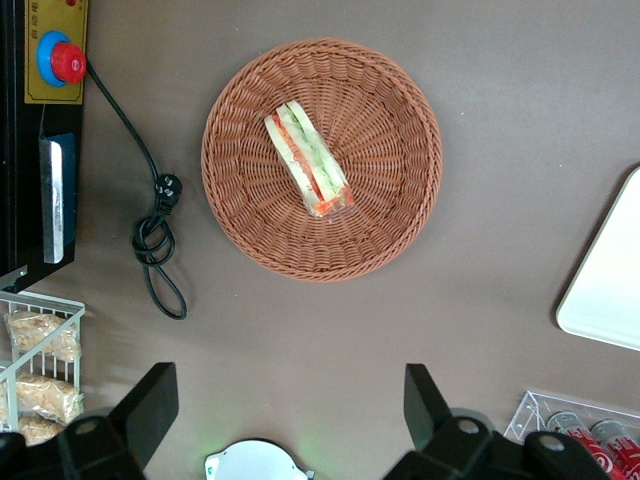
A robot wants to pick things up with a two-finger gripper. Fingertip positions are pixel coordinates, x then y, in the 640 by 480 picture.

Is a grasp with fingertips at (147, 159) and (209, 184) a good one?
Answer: No

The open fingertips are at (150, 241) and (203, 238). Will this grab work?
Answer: No

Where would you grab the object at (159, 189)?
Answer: [[139, 215], [171, 263]]

